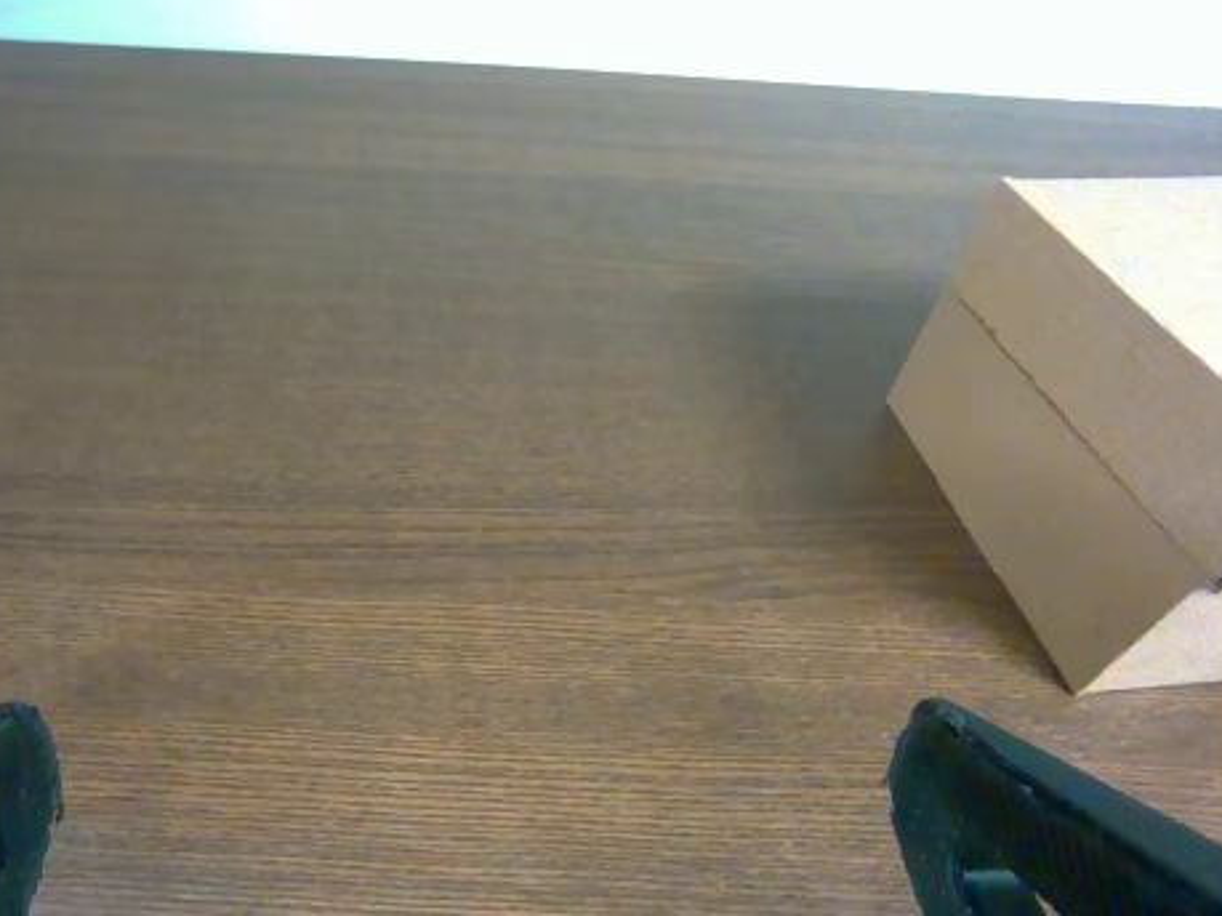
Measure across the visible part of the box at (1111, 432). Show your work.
Real span: about 16.1 cm
Opposite edges: (1111, 182), (1111, 688)
Span in pixels = 688 - 182 = 506 px
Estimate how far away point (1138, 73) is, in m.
0.57
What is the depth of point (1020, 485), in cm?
27.7
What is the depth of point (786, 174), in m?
0.49
